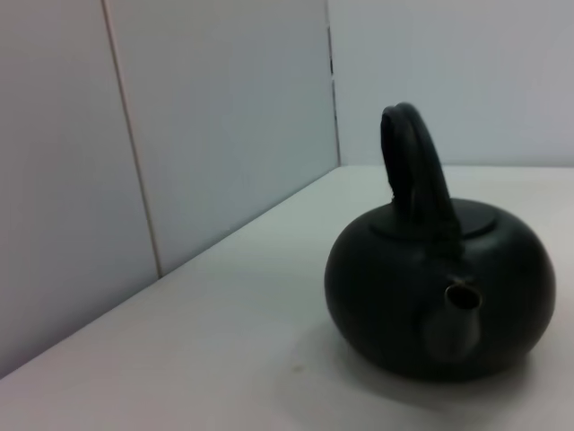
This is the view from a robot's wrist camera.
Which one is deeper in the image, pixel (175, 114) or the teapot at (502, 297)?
pixel (175, 114)
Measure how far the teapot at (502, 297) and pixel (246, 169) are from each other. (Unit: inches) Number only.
14.8
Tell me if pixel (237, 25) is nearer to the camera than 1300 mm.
Yes.
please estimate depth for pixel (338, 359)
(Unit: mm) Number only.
349
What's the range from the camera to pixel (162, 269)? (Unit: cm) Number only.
51.2
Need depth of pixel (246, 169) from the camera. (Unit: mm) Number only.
611
